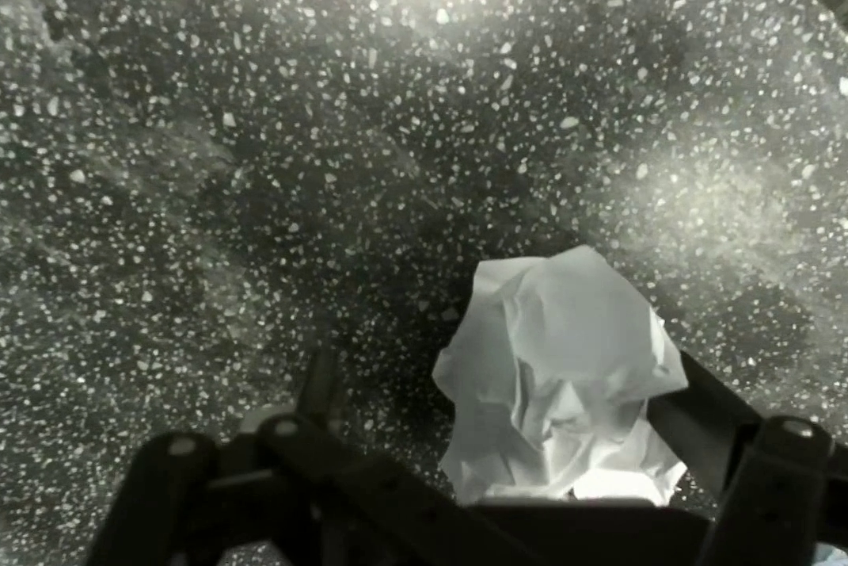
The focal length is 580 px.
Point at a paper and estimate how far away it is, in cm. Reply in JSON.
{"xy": [560, 357], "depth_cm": 14.3}
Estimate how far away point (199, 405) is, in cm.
20.9
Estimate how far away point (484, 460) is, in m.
0.156
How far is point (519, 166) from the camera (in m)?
0.176
